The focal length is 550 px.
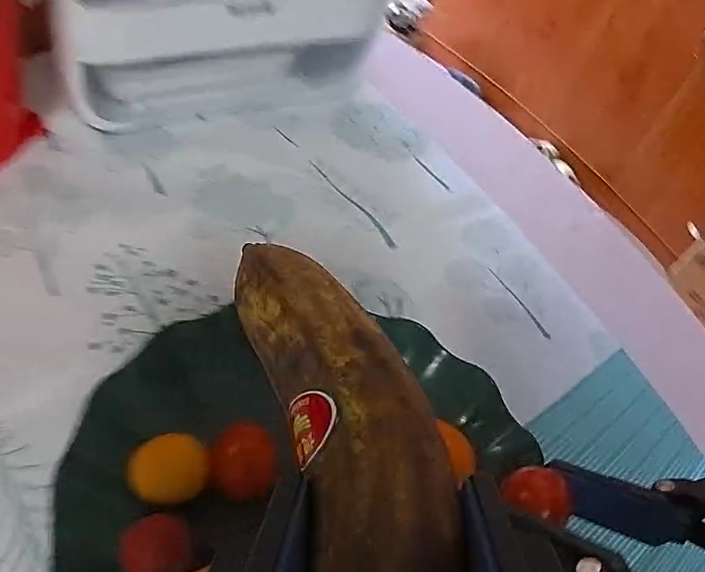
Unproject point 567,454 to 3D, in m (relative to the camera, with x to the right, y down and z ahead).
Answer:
(0.129, 0.099, 0.300)

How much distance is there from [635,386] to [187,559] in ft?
1.016

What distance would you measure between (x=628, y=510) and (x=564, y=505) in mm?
22

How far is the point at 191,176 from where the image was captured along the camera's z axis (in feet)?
1.210

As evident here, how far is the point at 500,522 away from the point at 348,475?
32mm

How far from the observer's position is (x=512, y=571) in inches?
3.08

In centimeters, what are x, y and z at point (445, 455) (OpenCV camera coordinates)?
(2.0, 3.6, 11.2)

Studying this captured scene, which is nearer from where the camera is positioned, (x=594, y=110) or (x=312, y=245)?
(x=312, y=245)

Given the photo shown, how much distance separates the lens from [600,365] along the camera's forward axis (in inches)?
13.79

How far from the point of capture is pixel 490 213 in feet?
1.369

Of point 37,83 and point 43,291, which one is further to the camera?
point 37,83

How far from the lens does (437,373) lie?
0.947 feet

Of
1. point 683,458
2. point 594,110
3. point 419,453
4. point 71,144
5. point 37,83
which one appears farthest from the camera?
point 594,110

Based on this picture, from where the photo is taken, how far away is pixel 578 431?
31.2 cm

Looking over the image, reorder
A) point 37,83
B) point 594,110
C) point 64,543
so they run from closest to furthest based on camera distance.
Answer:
point 64,543 → point 37,83 → point 594,110

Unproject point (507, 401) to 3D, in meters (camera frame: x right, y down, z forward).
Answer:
(0.093, 0.068, 0.314)

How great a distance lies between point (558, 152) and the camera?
1.833 meters

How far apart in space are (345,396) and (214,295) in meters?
0.211

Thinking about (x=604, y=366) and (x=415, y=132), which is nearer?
(x=604, y=366)

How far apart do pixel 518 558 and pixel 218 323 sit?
217 mm

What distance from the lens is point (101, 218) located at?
0.329 meters

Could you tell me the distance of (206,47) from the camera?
341 millimetres

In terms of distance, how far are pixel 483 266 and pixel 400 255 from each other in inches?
2.45
